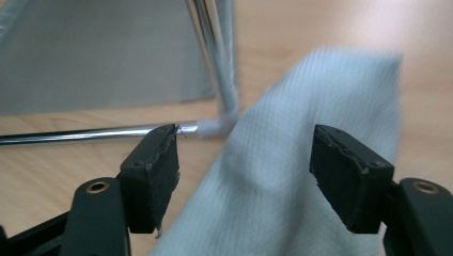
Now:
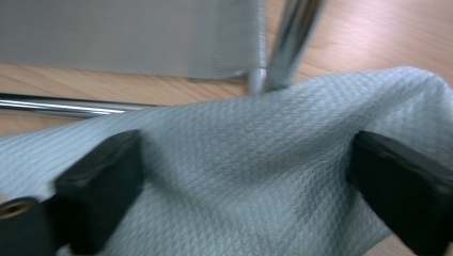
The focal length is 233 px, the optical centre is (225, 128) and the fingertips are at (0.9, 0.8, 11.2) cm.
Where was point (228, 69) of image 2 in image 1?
[205, 91]
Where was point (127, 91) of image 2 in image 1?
[143, 116]
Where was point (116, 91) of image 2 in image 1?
[136, 117]
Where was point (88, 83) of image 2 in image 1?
[117, 115]
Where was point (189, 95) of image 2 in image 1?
[184, 113]
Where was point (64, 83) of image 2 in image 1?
[102, 118]
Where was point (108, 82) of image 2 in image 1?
[131, 112]
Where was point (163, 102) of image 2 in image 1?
[166, 121]
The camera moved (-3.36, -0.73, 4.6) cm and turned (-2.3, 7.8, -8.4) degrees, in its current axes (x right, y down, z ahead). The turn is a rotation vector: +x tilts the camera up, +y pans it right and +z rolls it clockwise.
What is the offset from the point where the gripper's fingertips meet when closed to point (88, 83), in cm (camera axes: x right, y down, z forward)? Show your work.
Same point in image 1: (117, 115)
Lens distortion: small, but the point shifts too little to triangulate reliably
Estimated depth ~ 12.1 cm
Right of the camera = (x - centre x) * depth / focal length = (88 - 225) * 12.1 / 233 = -7.1 cm
Down from the camera = (y - centre y) * depth / focal length = (83 - 128) * 12.1 / 233 = -2.3 cm
From the fingertips = (right, down, depth) - fingertips = (-7.1, -2.3, 12.1) - (0.9, 0.8, 11.2) = (-8.0, -3.1, 0.9) cm
Would the fingertips close on that exact spot? no
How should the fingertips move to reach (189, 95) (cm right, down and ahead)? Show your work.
Same point in image 1: (184, 113)
Lens distortion: small
Corrected for the turn = (184, 113) rotated by (2.3, -7.8, 8.4) degrees = (154, 94)
Parallax in x = 154 - 189 = -35 px
Pixels from centre = 154 - 225 = -71 px
Depth = (focal length * move right - pixels from centre * move ahead) / parallax = (233 * (-3.36) - (-71) * 4.6) / (-35) = (-782.88 - (-326.6)) / (-35) = -456.28 / (-35) = 13.0 cm
Right of the camera = (x - centre x) * depth / focal length = (189 - 225) * 13.0 / 233 = -2.0 cm
Down from the camera = (y - centre y) * depth / focal length = (95 - 128) * 13.0 / 233 = -1.8 cm
From the fingertips = (right, down, depth) - fingertips = (-2.0, -1.8, 13.0) - (0.9, 0.8, 11.2) = (-2.9, -2.6, 1.8) cm
Would the fingertips close on that exact spot? no
